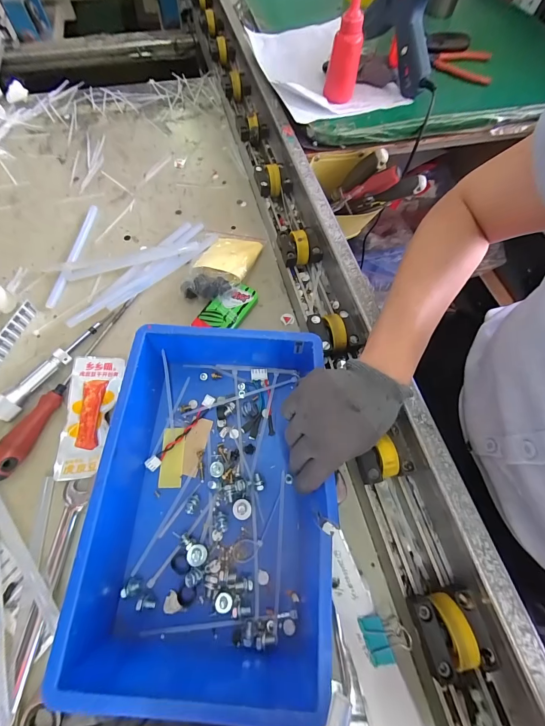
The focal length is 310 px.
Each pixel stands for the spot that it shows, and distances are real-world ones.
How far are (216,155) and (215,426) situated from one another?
0.526 metres

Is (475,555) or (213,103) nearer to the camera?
(475,555)

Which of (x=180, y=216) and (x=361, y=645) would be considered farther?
(x=180, y=216)

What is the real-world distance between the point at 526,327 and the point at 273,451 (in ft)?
0.851

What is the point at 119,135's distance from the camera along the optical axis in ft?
1.936

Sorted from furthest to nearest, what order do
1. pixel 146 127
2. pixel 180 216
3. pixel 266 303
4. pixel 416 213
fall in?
pixel 416 213
pixel 146 127
pixel 180 216
pixel 266 303

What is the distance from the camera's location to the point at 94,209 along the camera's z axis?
1.645 feet

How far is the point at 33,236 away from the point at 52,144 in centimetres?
25.2

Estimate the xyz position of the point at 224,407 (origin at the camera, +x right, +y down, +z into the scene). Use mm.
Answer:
(-59, 49, 370)

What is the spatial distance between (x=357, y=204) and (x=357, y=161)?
0.069 metres

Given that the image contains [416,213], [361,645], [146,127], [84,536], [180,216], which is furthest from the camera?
[416,213]

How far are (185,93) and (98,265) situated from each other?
51.5 centimetres

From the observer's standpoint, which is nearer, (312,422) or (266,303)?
(312,422)

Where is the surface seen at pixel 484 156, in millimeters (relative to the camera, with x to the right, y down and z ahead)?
(569, -568, 831)

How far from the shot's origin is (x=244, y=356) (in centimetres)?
38.8

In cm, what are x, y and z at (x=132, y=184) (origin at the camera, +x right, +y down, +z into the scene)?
(-26.1, -33.4, 53.8)

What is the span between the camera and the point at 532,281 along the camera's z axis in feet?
2.748

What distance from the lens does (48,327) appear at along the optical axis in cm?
41.4

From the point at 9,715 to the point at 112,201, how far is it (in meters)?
0.634

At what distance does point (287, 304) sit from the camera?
1.471 ft

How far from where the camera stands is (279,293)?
0.459 meters

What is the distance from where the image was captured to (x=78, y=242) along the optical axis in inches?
18.77

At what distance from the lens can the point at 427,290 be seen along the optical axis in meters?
0.312
